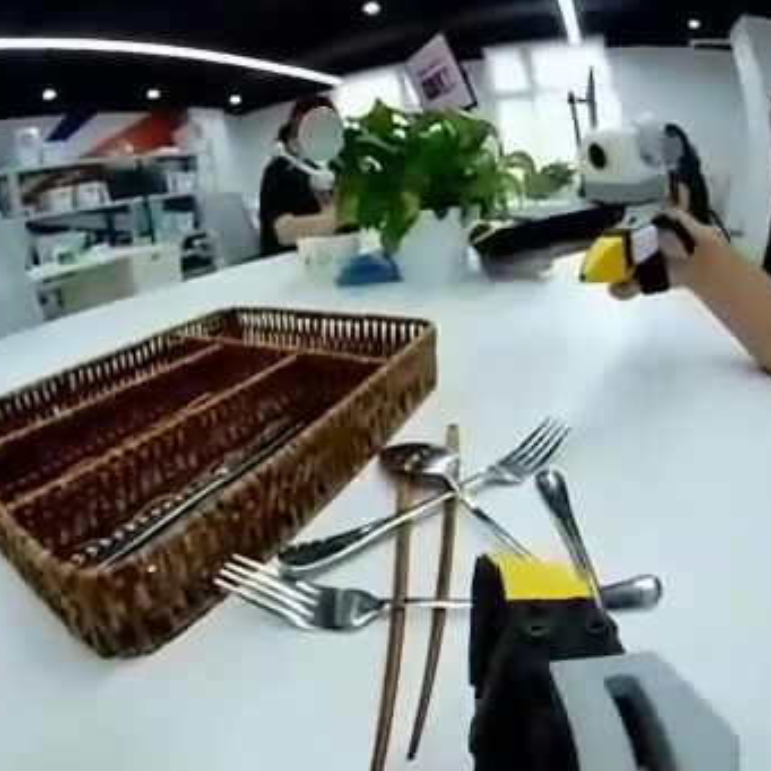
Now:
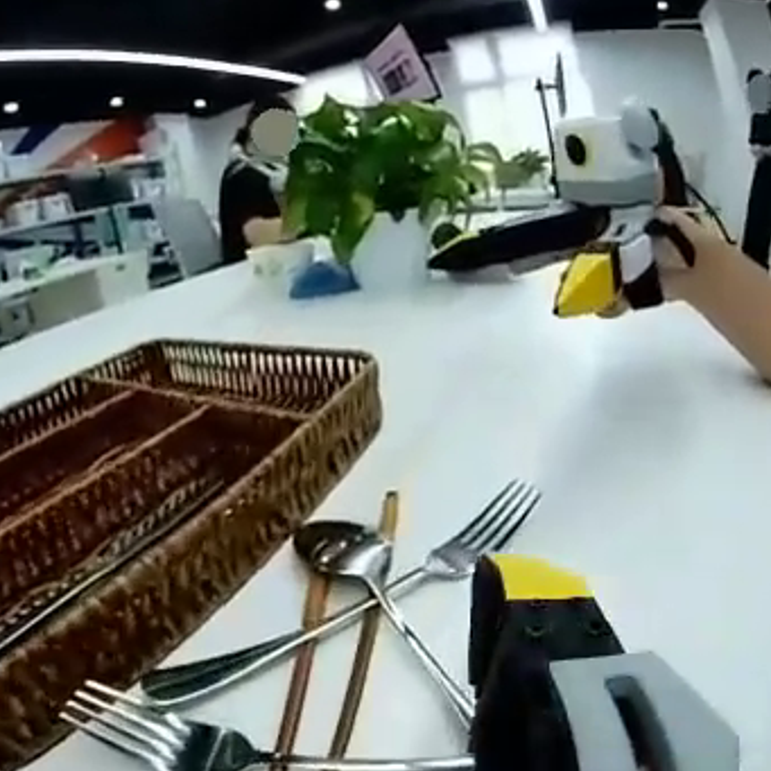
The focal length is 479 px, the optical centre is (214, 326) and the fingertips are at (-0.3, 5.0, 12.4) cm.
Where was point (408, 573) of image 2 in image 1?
[473, 476]
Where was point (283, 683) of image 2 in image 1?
[390, 552]
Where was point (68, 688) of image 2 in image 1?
[210, 566]
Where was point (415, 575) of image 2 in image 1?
[479, 478]
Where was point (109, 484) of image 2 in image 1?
[214, 415]
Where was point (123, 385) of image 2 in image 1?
[212, 340]
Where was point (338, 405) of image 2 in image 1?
[408, 355]
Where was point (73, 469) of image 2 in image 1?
[173, 406]
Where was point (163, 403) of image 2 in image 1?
[251, 355]
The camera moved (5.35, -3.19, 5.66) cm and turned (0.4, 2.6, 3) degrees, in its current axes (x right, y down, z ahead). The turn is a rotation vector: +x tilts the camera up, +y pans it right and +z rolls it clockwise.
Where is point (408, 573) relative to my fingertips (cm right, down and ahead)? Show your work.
Match in image 1: (473, 476)
Lens distortion: too large to triangulate
Depth ≈ 18.1 cm
Right of the camera ≈ 8.7 cm
Down from the camera ≈ 11.0 cm
Offset = (right, down, depth) - fingertips = (8.7, 11.0, 18.1) - (-0.3, 5.0, 12.4) = (9.0, 6.0, 5.7) cm
Between the fingers? no
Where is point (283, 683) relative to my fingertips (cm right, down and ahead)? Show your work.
Match in image 1: (390, 552)
Lens distortion: too large to triangulate
Depth ≈ 14.5 cm
Right of the camera ≈ 2.7 cm
Down from the camera ≈ 13.7 cm
Offset = (right, down, depth) - fingertips = (2.7, 13.7, 14.5) - (-0.3, 5.0, 12.4) = (3.0, 8.7, 2.1) cm
Between the fingers? no
